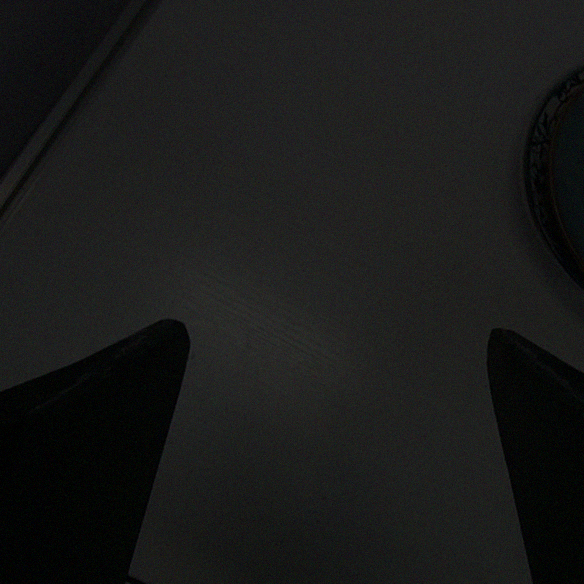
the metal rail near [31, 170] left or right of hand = left
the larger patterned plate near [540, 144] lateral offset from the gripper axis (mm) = right: 134
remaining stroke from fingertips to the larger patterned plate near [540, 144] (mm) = 238
